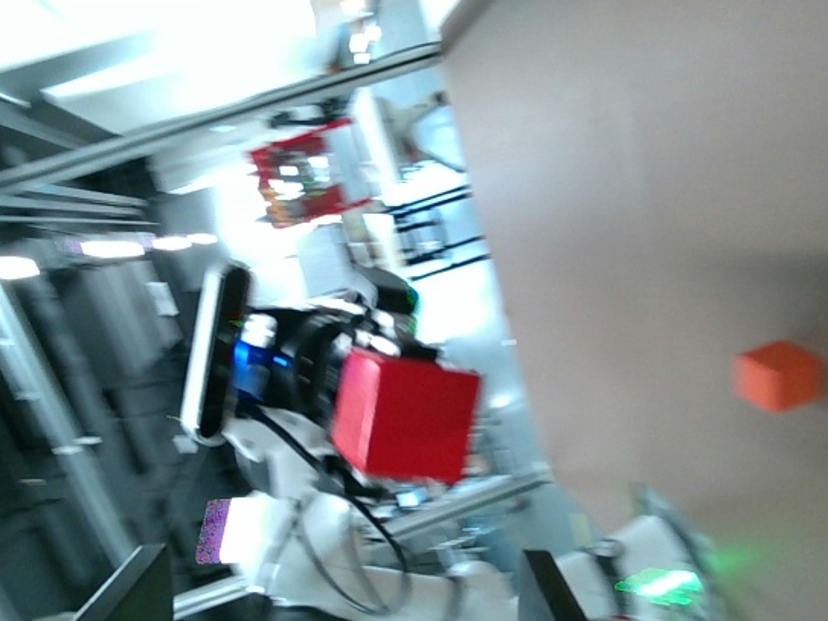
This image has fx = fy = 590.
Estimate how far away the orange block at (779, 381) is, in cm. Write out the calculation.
Real size ≈ 7.1 cm
Edge pixels: (779, 342), (779, 411)
Size in the image = 411 - 342 = 69 px
Depth = focal length × real size / size in the image = 590 × 7.1 / 69 = 60.7 cm
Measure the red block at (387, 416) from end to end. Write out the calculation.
Real size ≈ 5.3 cm
Edge pixels: (335, 406), (468, 432)
Size in the image = √((468 - 335)² + (432 - 406)²) = 136 px
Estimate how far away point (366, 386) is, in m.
0.20
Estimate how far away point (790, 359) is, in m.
0.57
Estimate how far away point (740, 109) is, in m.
0.56
